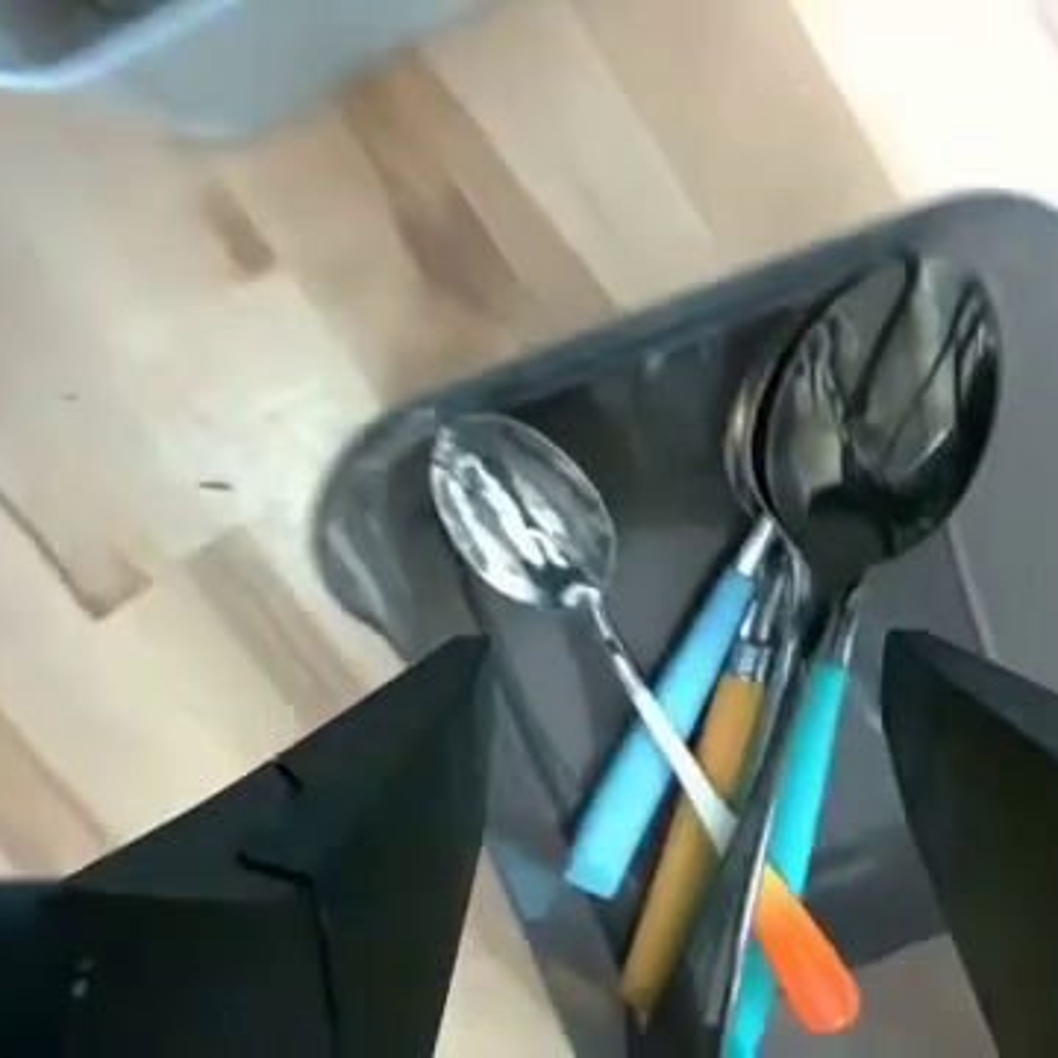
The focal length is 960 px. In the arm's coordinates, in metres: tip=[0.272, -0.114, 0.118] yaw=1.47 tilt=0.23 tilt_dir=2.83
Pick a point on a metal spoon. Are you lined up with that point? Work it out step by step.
Metal spoon: pixel (527, 524)
Where the gripper would land: (634, 527)
Offset right in the picture: about -0.025 m
Offset up in the picture: about 0.003 m
Picture right, in the arm's axes = (cos(yaw), sin(yaw)) = (cos(1.47), sin(1.47)) = (0.101, 0.995)
Picture up, in the arm's axes = (-sin(yaw), cos(yaw)) = (-0.995, 0.101)
Move = offset right * picture right + offset up * picture up = -0.025 * (0.101, 0.995) + 0.003 * (-0.995, 0.101) = (-0.006, -0.025) m
Goal = tip + move = (0.272, -0.114) + (-0.006, -0.025) = (0.266, -0.139) m
Distance to move = sqrt((-0.006)^2 + (-0.025)^2) = 0.026 m
Lined up (within 0.02 m)? 0.026 >= 0.02, so no
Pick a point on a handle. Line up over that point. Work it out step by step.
Handle: pixel (686, 868)
Where the gripper would land: (634, 527)
Offset right in the picture: about 0.013 m
Offset up in the picture: about -0.085 m
Picture right, in the arm's axes = (cos(yaw), sin(yaw)) = (cos(1.47), sin(1.47)) = (0.101, 0.995)
Picture up, in the arm's axes = (-sin(yaw), cos(yaw)) = (-0.995, 0.101)
Move = offset right * picture right + offset up * picture up = 0.013 * (0.101, 0.995) + (-0.085) * (-0.995, 0.101) = (0.086, 0.004) m
Goal = tip + move = (0.272, -0.114) + (0.086, 0.004) = (0.358, -0.110) m
Distance to move = sqrt(0.086^2 + 0.004^2) = 0.086 m
Lined up to begin with (within 0.02 m)? 0.086 >= 0.02, so no
